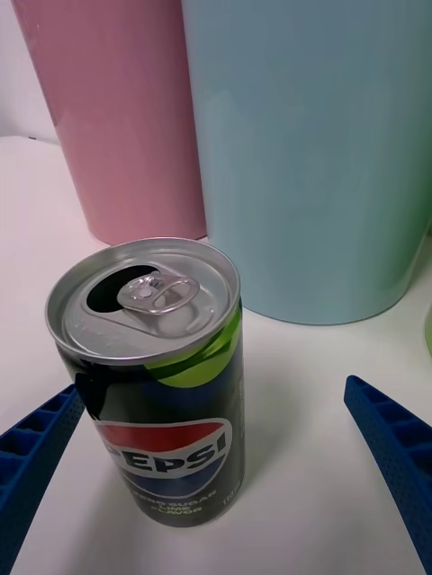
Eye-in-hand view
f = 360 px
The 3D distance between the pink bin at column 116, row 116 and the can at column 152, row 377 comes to twenty-one centimetres.
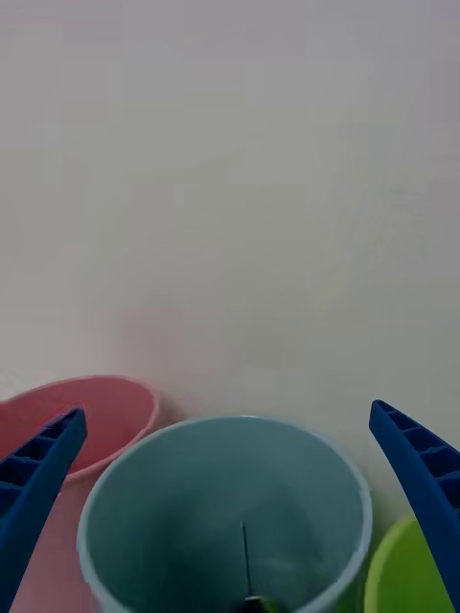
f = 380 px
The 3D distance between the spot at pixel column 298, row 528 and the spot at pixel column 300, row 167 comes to twenty-six centimetres.
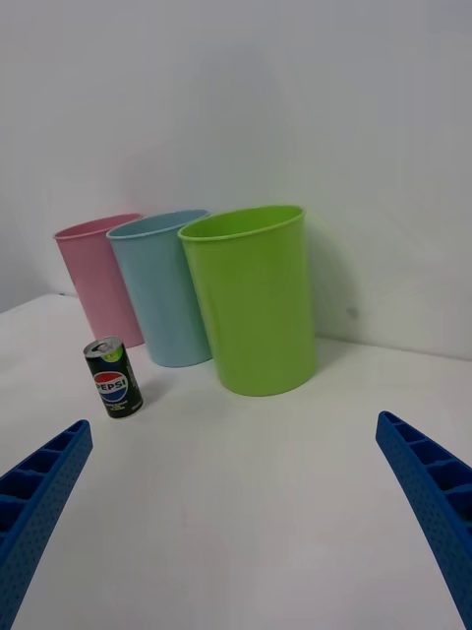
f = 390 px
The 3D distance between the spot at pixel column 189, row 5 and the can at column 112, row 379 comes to fifty-two centimetres.
